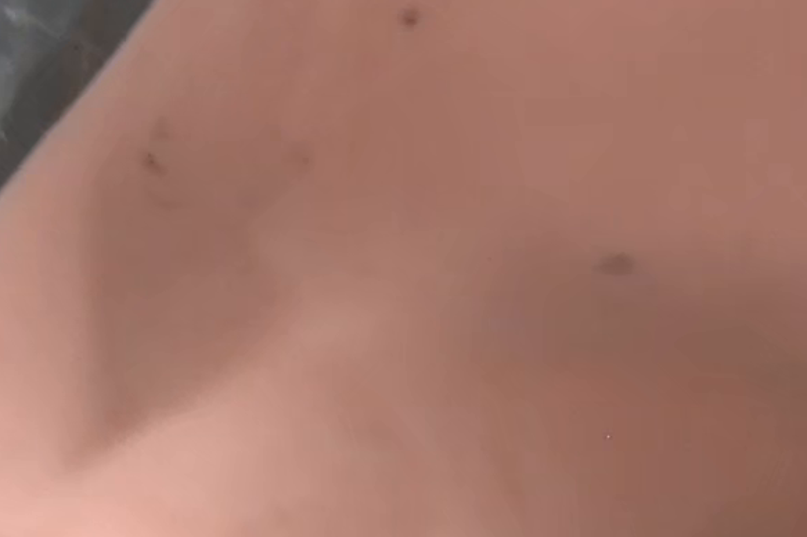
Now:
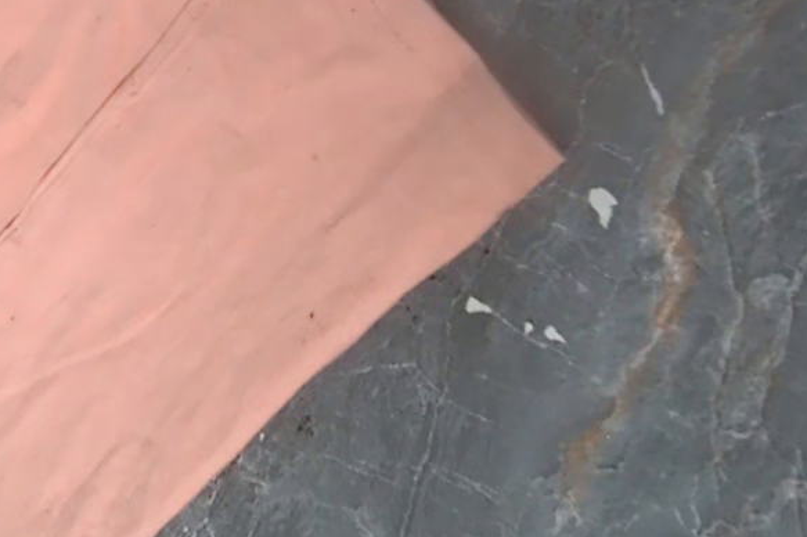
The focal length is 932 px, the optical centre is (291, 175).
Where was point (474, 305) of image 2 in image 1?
out of view
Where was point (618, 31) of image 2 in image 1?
out of view
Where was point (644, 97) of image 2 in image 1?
out of view
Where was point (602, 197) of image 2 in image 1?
out of view
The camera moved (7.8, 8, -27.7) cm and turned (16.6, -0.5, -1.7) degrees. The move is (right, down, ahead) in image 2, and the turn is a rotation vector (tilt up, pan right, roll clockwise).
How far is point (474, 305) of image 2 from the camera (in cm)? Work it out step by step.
In image 1: out of view, so can't triangulate
Depth by eye ≈ 28.8 cm
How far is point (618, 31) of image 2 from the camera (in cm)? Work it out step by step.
In image 1: out of view, so can't triangulate
Depth by eye ≈ 27.4 cm
